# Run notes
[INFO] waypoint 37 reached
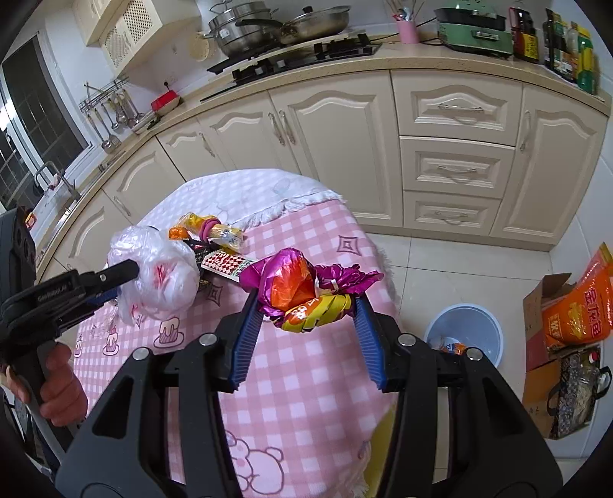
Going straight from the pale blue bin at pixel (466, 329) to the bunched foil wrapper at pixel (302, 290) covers 77cm.
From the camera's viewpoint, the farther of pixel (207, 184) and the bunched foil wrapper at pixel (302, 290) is pixel (207, 184).
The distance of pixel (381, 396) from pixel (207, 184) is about 43cm.
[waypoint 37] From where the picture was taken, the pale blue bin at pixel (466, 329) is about 61cm away.
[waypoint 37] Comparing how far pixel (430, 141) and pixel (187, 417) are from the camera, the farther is pixel (430, 141).
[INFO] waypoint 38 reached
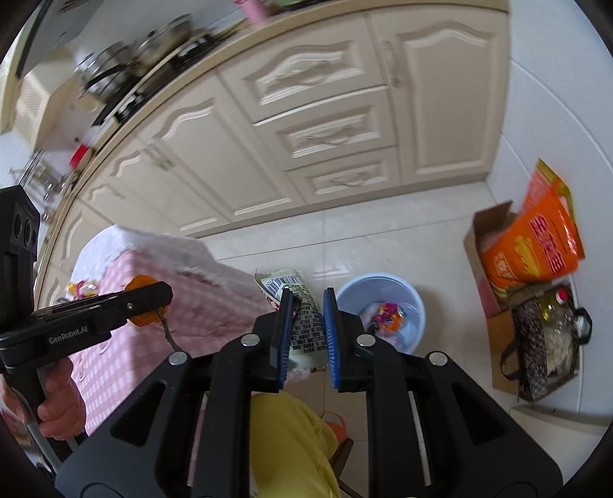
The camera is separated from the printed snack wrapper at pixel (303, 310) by 12cm.
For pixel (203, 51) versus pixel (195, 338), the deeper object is pixel (203, 51).
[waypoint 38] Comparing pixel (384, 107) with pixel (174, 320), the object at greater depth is pixel (384, 107).
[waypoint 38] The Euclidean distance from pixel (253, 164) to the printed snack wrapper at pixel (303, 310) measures 77cm.
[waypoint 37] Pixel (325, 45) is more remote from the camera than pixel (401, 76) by 23cm.
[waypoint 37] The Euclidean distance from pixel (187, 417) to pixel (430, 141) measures 79cm.
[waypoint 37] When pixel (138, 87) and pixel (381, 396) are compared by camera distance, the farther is pixel (138, 87).
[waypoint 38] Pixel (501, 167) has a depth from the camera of 64cm.
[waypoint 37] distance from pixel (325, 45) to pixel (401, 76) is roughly 45cm
